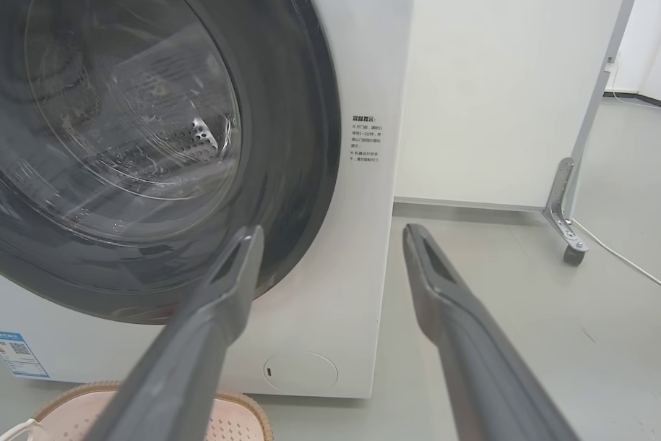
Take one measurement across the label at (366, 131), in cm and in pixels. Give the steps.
Real span ≈ 4.9 cm
Opposite edges: (364, 163), (368, 115)
Apparent span = sqrt((368 - 364)^2 + (163 - 115)^2) = 48 px
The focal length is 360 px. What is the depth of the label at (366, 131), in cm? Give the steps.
Distance from the camera = focal length * real span / apparent span = 360 * 4.9 / 48 = 36.8 cm
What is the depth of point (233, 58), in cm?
32.0
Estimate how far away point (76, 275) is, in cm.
41.8
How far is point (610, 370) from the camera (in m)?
0.657
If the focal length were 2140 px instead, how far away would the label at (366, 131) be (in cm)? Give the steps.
Distance from the camera = focal length * real span / apparent span = 2140 * 4.9 / 48 = 218.5 cm
